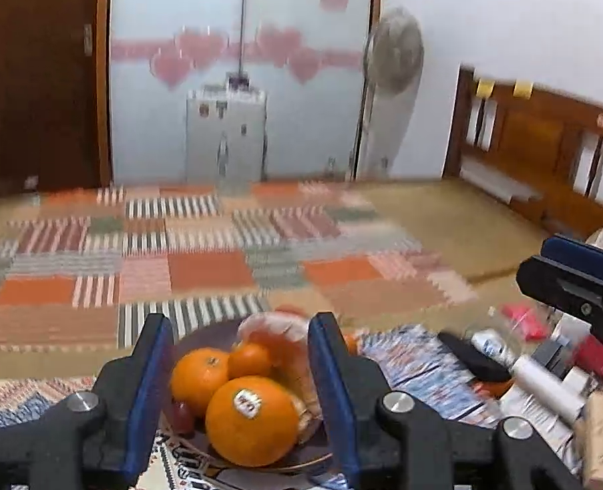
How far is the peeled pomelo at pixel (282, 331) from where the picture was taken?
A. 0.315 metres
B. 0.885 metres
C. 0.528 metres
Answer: A
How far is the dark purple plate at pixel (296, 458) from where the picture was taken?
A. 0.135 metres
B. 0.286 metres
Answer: B
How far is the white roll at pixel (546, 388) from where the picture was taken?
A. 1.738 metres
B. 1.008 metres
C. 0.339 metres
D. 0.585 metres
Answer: D
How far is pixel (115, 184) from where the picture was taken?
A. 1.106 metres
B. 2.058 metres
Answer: B
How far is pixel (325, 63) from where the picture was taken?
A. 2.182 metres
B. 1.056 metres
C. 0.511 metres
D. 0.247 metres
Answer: A
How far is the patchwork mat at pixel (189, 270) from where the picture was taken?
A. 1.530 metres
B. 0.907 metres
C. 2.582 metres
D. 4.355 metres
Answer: B
